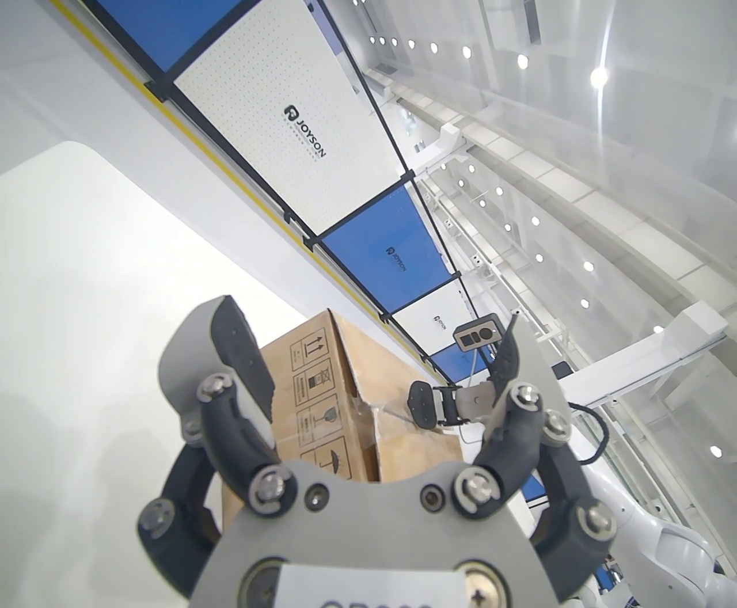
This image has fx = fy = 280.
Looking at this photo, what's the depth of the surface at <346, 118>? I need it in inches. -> It's about 79.0 in away.
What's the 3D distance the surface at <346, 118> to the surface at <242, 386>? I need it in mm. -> Just about 2390 mm.
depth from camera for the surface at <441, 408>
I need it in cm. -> The camera is 35.0 cm from the surface at <441, 408>.
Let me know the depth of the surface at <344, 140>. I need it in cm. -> It's roughly 210.9 cm from the lens.
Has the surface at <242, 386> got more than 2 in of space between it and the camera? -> yes
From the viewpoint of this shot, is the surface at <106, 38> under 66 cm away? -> no
